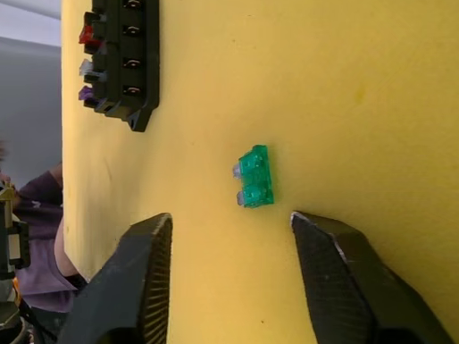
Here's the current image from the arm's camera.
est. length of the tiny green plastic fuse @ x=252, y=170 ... 1.7 cm
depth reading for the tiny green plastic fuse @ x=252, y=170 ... 11.0 cm
